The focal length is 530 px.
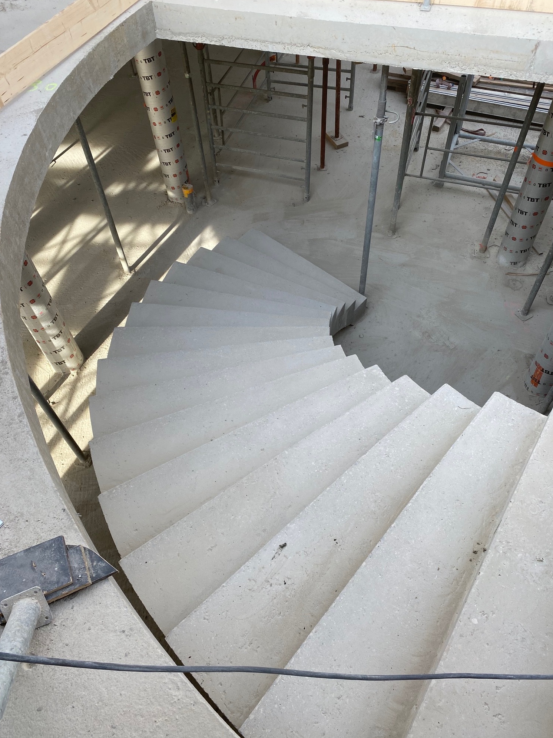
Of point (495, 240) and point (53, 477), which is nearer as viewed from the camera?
point (53, 477)

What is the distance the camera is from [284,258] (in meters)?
7.69

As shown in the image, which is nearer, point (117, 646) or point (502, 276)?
point (117, 646)

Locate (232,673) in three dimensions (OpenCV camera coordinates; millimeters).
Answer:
(-227, 1579, 2773)

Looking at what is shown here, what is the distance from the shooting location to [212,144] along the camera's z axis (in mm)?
8898

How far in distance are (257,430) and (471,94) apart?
877 centimetres

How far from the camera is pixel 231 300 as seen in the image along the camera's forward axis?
6.59 m

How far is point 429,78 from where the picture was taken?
8.36m

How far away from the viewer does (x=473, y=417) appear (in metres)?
4.07

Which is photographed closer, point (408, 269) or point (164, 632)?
point (164, 632)

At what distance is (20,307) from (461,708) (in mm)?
5718

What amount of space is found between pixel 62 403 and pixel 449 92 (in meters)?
8.78

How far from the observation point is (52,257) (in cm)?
841

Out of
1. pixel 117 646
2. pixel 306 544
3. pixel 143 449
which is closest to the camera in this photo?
pixel 117 646

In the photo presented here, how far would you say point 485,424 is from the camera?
11.5 feet

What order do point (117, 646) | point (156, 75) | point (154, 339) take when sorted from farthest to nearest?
1. point (156, 75)
2. point (154, 339)
3. point (117, 646)

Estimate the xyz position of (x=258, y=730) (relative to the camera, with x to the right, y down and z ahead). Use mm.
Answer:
(-82, 1617, 2397)

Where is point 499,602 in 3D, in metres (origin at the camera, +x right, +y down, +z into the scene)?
(1.06, 1.11, 2.54)

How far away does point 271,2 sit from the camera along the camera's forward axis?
525 centimetres

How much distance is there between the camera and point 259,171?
30.7 feet

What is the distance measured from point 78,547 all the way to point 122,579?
2.92 m

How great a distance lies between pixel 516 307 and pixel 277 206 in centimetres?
415

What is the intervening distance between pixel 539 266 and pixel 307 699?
736cm
